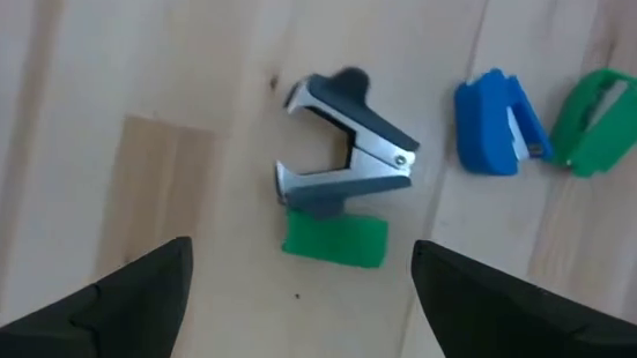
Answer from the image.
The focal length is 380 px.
If the staple remover @ (353,133) and the blue stapler @ (490,122) were both pushed leftward across the camera's view, which of the blue stapler @ (490,122) or the staple remover @ (353,133) would be in the lead?
A: the staple remover B: the blue stapler
A
Knock the staple remover @ (353,133) into the blue stapler @ (490,122): which way does the blue stapler @ (490,122) go on camera, left or right?
A: right B: left
A
